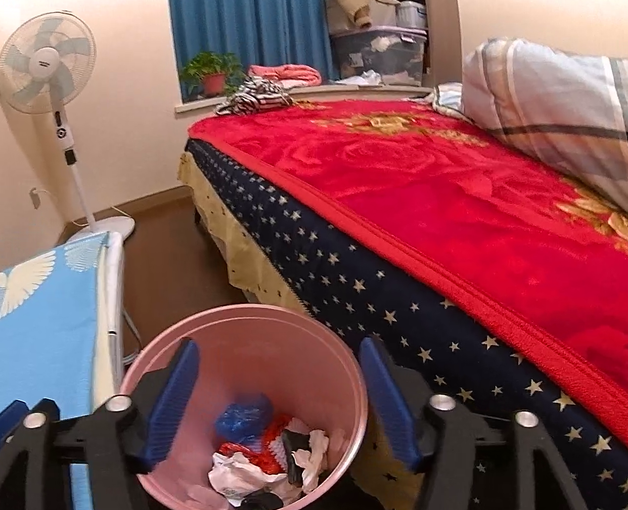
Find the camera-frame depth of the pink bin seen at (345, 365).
Looks like 30.4 cm.

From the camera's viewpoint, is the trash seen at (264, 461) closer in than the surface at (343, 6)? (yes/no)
Yes

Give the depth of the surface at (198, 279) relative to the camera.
It's about 101.2 cm away.

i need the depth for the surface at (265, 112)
I'd say 90.9 cm.

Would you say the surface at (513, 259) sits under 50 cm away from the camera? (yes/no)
Yes

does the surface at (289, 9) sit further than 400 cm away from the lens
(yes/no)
No

